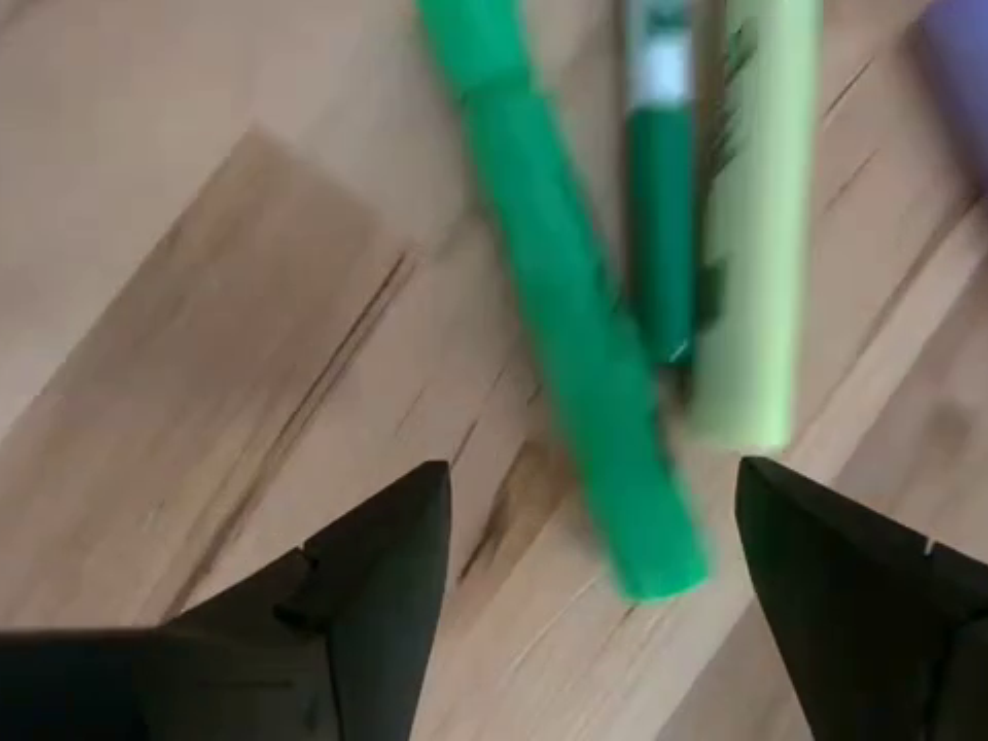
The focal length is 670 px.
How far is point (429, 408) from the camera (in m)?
0.12
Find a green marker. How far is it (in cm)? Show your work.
Position in the image: (661, 116)
Edges: (630, 181), (692, 181)
Apparent size = 692 - 630 = 62 px
Physical size: about 1.1 cm
Distance from the camera = focal length * physical size / apparent size = 670 * 1.1 / 62 = 11.9 cm
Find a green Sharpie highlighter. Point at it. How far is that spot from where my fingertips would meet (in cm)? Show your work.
Where the fingertips would meet: at (605, 485), depth: about 10.9 cm
Green Sharpie highlighter: at (579, 322), depth: about 12.1 cm
Ahead = object depth - fingertip depth = 12.1 - 10.9 = 1.2 cm
Right of the fingertips: about -0.3 cm
Down from the fingertips: about -2.7 cm
Straight-line distance = sqrt(ahead^2 + right^2 + down^2) = sqrt(1.2^2 + (-0.3)^2 + (-2.7)^2) = 3.0 cm
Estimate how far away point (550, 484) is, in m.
0.13
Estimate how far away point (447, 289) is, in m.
0.12
